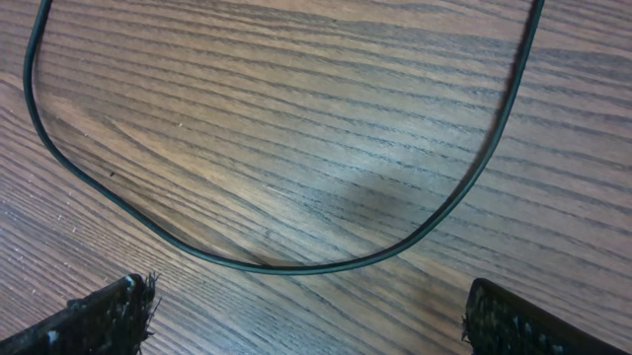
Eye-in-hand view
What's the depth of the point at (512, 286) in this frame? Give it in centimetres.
Roughly 14.4 centimetres.
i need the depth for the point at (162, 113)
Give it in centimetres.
About 18.4 centimetres.
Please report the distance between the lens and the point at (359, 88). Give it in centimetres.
That's 16.6 centimetres.
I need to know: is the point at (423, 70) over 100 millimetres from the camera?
Yes
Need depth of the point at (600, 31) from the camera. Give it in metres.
0.150 metres or so.
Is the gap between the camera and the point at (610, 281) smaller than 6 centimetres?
No
